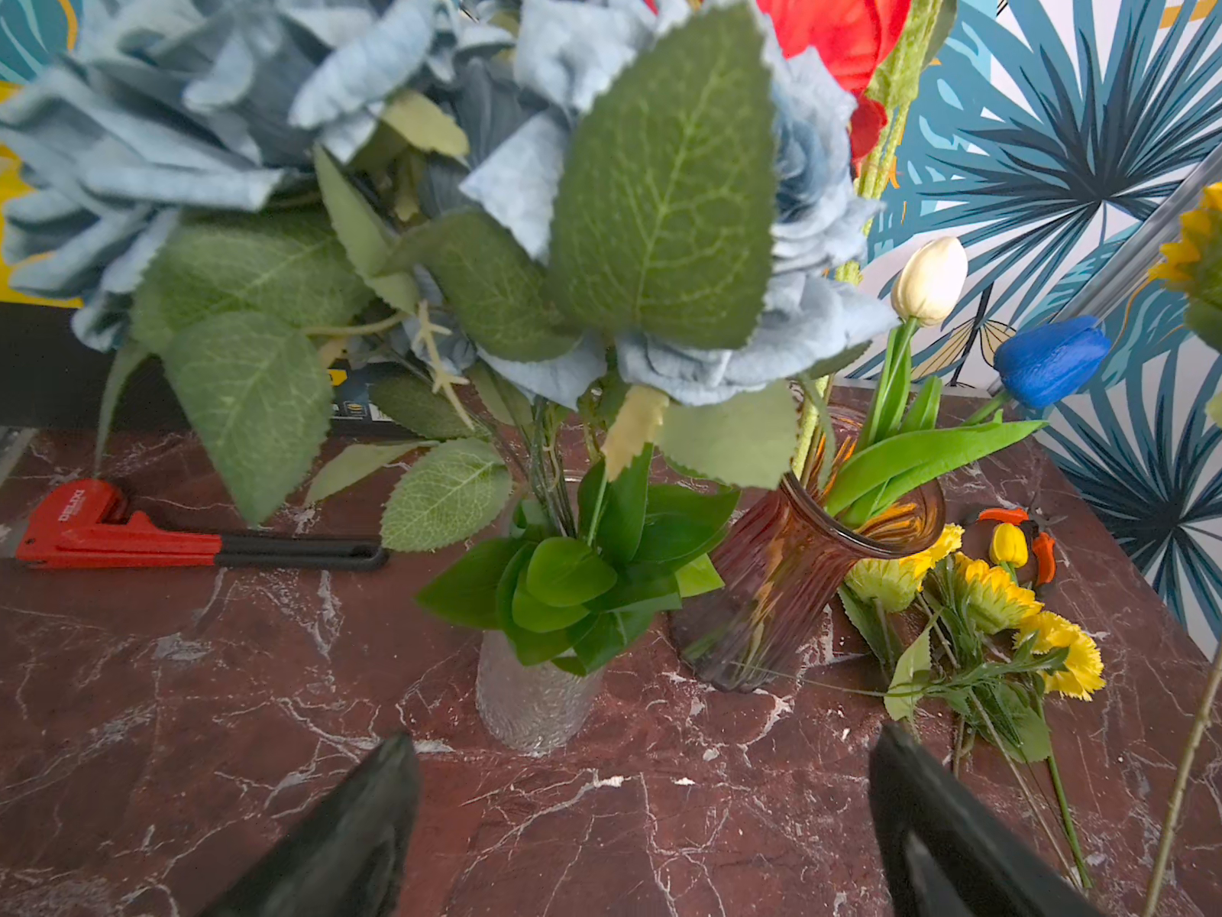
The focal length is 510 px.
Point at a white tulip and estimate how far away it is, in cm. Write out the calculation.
Location: (932, 278)
Edge pixels: (905, 266), (961, 293)
Size in the image = √((961 − 905)² + (293 − 266)²) = 62 px
Physical size ≈ 3.3 cm
Depth = focal length × physical size / size in the image = 510 × 3.3 / 62 = 27.1 cm
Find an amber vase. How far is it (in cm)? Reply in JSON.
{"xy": [785, 558], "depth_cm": 30.6}
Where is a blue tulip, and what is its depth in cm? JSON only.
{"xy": [1050, 358], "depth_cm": 23.4}
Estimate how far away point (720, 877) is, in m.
0.34
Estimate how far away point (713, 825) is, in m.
0.35
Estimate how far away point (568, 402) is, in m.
0.16
